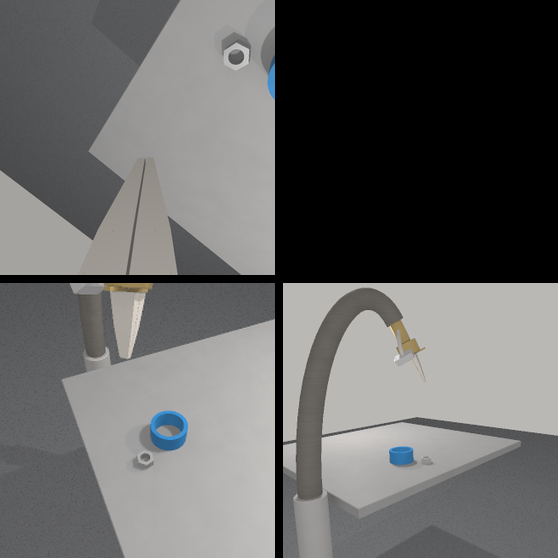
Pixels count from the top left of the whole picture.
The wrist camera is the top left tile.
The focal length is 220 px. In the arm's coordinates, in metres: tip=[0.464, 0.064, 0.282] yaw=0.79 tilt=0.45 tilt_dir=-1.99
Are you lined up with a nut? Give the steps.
Nut: at (235, 62)
Going straight down, the gripper lands at: (237, 31)
Gap right in the picture ≈ 0.007 m
Gap up in the picture ≈ -0.045 m
Picture right, in the arm's axes = (cos(yaw), sin(yaw)) = (cos(0.79), sin(0.79)) = (0.704, 0.710)
Picture up, in the arm's axes = (-sin(yaw), cos(yaw)) = (-0.710, 0.704)
Move = gap right × picture right + gap up × picture up = 0.007 × (0.704, 0.710) + (-0.045) × (-0.710, 0.704) = (0.037, -0.027) m
New position = tip + move = (0.464, 0.064) + (0.037, -0.027) = (0.501, 0.037) m
Distance to move = √(0.037² + (-0.027)²) = 0.046 m
Lined up (within 0.02 m)? 0.046 ≥ 0.02, so no
